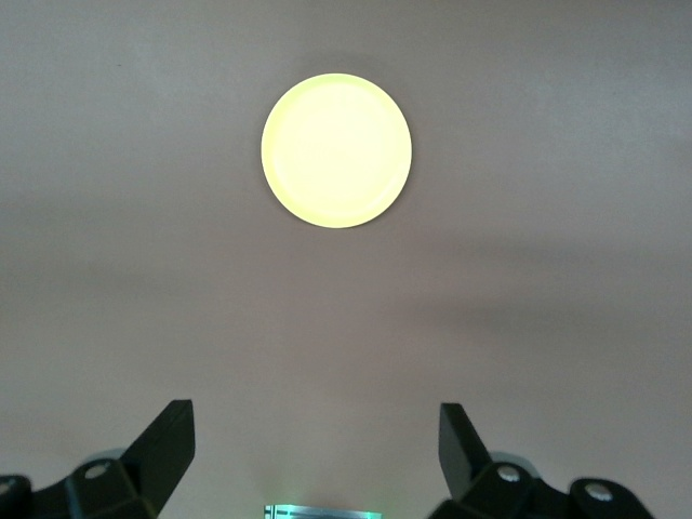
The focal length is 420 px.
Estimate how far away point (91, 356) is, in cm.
61.1
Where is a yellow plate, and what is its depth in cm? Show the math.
Pixel: (335, 137)
Endpoints: (336, 74), (336, 227)
Apparent size = 227 - 74 = 153 px
True size ≈ 18.5 cm
Depth = focal length * true size / apparent size = 420 * 18.5 / 153 = 50.8 cm
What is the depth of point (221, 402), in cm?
63.0
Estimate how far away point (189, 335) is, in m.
0.600
